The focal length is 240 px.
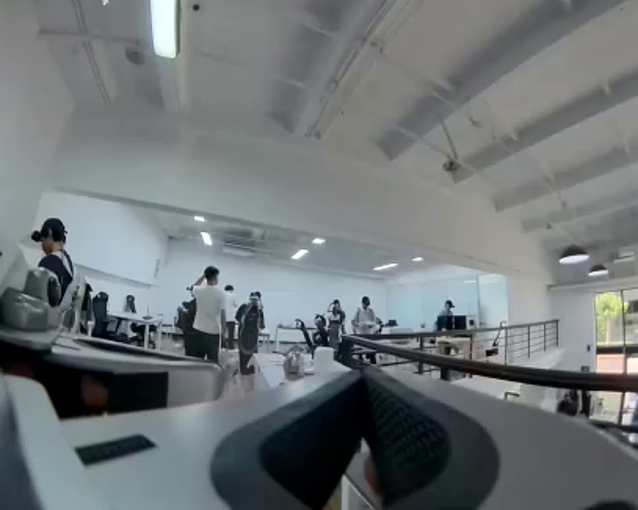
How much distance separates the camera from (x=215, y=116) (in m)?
2.515

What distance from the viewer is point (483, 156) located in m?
3.020

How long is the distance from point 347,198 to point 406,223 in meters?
1.015

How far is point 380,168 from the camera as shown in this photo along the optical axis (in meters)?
3.234

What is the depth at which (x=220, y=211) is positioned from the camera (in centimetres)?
241.5

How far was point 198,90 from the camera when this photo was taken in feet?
7.371

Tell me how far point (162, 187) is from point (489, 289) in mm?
6398

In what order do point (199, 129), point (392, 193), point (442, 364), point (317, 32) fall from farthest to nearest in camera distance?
1. point (392, 193)
2. point (199, 129)
3. point (317, 32)
4. point (442, 364)

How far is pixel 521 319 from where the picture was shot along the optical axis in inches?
168.62

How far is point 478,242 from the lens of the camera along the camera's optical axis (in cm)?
389.0

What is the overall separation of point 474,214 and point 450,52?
3.244 m

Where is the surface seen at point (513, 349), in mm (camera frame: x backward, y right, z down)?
(-4072, 4357, 2242)

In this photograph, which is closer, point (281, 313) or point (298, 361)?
point (298, 361)

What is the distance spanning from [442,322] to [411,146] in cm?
369.0

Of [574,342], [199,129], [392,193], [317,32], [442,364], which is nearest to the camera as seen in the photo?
[442,364]

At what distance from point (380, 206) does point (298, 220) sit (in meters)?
1.210

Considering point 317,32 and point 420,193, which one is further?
point 420,193

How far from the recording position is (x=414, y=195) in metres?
3.462

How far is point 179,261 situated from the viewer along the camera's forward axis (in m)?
6.249

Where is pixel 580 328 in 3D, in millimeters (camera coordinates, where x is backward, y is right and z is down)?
(-3899, 7020, 2144)

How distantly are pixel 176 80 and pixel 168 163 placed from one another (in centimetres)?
84.6

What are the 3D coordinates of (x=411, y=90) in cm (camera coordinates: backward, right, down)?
(-213.7, 95.0, -183.1)

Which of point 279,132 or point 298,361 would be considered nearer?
point 298,361
